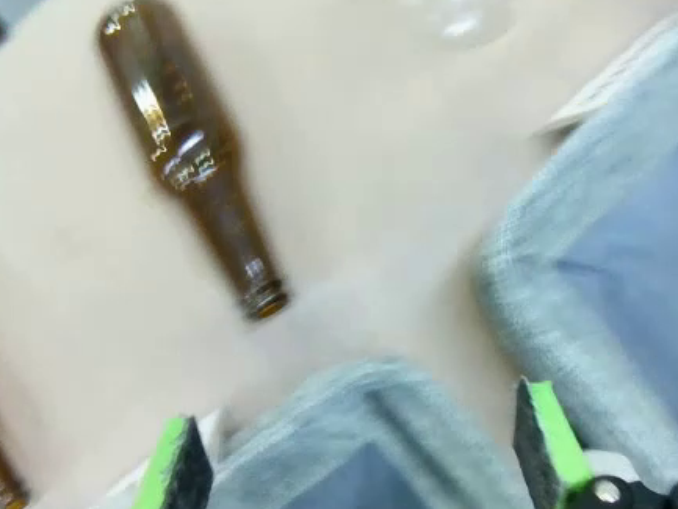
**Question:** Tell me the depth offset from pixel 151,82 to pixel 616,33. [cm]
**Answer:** 4.2 centimeters.

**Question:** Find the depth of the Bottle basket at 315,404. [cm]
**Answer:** 23.4 centimeters.

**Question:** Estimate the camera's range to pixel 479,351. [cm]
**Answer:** 28.4 centimeters.

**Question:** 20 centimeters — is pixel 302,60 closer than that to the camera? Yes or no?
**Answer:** No.

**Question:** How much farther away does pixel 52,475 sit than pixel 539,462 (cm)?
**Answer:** 17.0 centimeters.

